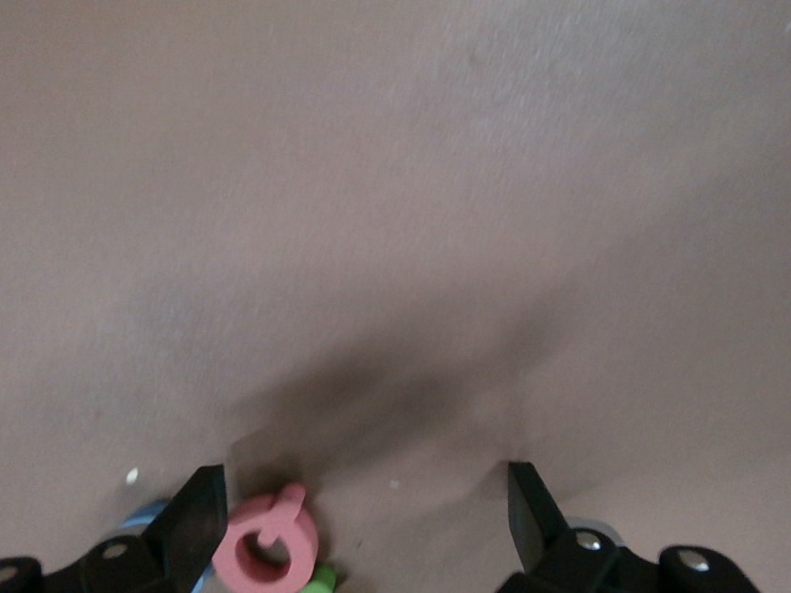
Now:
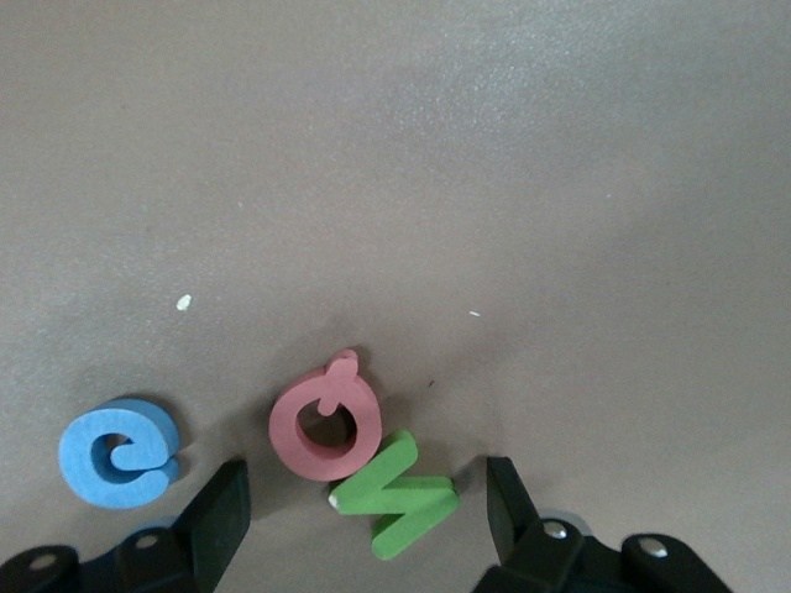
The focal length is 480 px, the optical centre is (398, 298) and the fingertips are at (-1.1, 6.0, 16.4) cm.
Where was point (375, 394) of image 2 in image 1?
[313, 530]
